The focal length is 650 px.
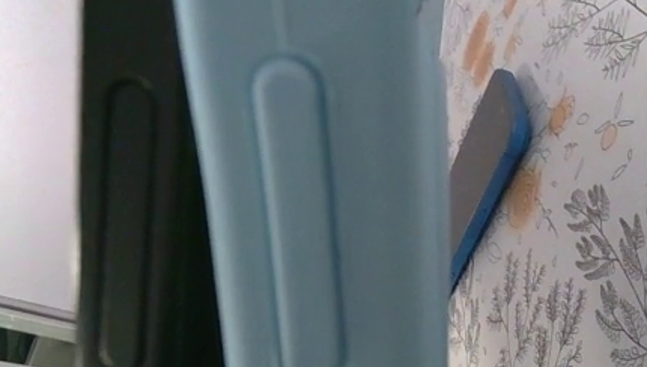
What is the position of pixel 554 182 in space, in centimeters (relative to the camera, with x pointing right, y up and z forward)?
(9.2, 0.0, 25.1)

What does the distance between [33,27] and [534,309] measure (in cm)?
66.7

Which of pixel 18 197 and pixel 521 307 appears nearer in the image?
pixel 521 307

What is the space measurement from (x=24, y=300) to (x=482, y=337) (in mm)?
830

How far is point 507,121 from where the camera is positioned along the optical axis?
29.8cm

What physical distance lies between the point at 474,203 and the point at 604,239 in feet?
0.36

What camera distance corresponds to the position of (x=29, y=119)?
79.8cm

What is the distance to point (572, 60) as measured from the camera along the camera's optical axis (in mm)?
269

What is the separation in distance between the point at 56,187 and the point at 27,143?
62 millimetres

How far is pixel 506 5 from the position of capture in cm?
38.9

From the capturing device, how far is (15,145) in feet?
2.68

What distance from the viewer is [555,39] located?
0.30 metres

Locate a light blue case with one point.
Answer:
(309, 188)

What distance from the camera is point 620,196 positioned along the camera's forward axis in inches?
7.93

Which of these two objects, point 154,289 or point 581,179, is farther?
point 581,179

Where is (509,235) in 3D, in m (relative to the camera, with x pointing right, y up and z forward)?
(0.084, -0.023, 0.282)

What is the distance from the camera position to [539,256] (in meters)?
0.25
